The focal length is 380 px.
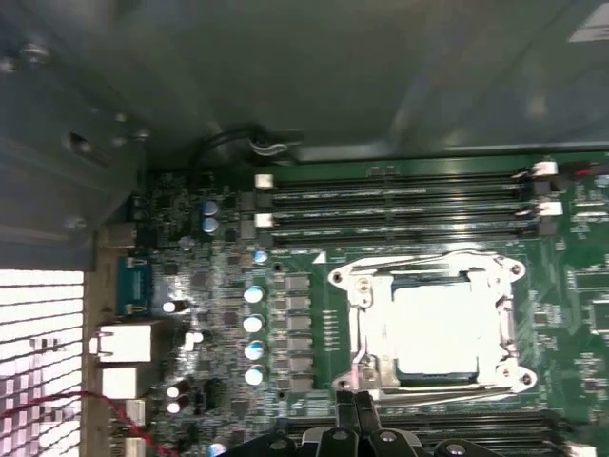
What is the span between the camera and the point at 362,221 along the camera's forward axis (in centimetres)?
20.4

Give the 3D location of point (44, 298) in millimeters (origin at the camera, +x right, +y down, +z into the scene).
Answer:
(-102, 25, 146)

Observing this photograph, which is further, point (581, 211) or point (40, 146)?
point (581, 211)

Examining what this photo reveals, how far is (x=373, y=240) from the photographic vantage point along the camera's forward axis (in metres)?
0.203

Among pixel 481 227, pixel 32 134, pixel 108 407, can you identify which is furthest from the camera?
pixel 481 227

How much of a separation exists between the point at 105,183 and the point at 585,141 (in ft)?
0.757

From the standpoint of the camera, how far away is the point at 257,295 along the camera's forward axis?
195 millimetres

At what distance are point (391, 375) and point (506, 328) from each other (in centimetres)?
6.3

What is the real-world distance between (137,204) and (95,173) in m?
0.073

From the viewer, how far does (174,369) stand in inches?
7.85

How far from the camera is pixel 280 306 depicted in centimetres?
20.0

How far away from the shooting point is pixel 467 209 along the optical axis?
0.662 ft

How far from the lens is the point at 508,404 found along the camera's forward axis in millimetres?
190

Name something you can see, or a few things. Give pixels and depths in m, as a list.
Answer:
- cpu cover (427, 271): 0.197 m
- green motherboard (313, 314): 0.200 m

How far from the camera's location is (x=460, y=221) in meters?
0.201

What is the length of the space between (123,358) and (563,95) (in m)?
0.217

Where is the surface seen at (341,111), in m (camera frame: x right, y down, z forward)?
(0.015, -0.051, 0.159)

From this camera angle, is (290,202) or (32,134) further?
(290,202)
